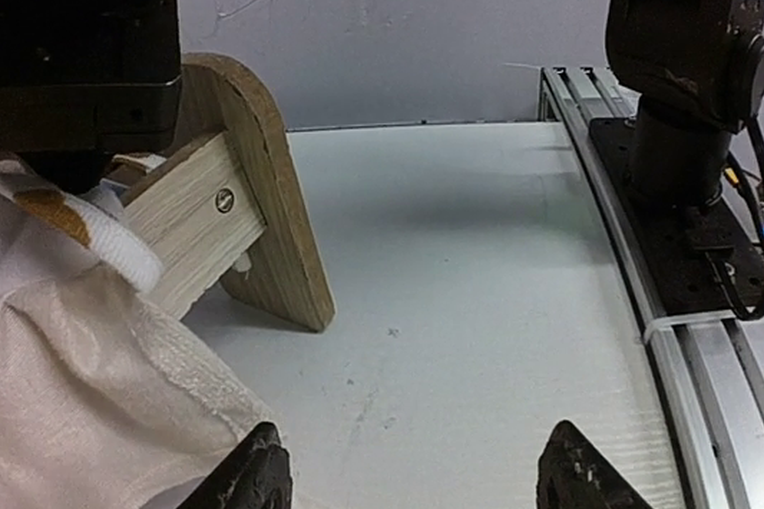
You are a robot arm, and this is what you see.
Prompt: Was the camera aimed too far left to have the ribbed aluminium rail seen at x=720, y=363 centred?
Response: Yes.

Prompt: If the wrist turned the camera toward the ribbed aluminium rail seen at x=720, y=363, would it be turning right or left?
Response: Right.

